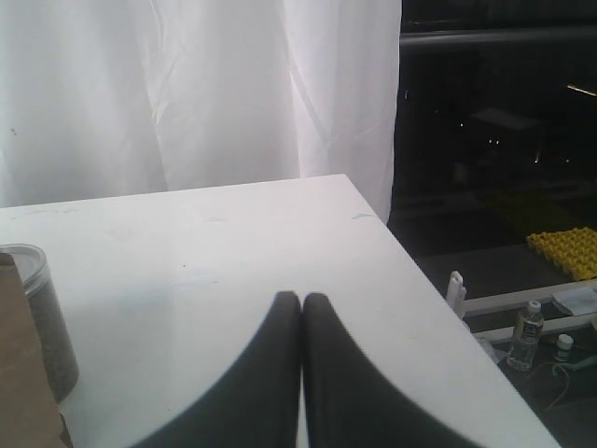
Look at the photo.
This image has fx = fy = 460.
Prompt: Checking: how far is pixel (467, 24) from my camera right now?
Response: About 146.7 cm

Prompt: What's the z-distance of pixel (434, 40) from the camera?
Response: About 145.1 cm

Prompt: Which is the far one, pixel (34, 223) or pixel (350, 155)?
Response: Pixel (350, 155)

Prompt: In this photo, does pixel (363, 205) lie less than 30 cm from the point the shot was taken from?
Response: No

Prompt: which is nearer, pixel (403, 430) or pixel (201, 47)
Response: Pixel (403, 430)

